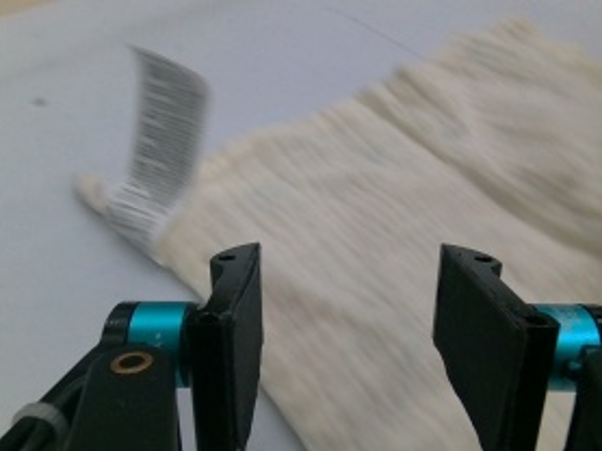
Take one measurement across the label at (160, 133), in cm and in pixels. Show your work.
True size ≈ 7.2 cm
Edge pixels: (139, 246), (174, 63)
Size in the image = √((174 - 139)² + (246 - 63)²) = 186 px
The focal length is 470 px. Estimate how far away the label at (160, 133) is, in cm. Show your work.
Depth = focal length · true size / size in the image = 470 · 7.2 / 186 = 18.2 cm
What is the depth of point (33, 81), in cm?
25.0
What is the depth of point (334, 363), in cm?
16.5
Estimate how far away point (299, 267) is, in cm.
18.9
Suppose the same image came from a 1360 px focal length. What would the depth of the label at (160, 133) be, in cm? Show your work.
Depth = focal length · true size / size in the image = 1360 · 7.2 / 186 = 52.6 cm
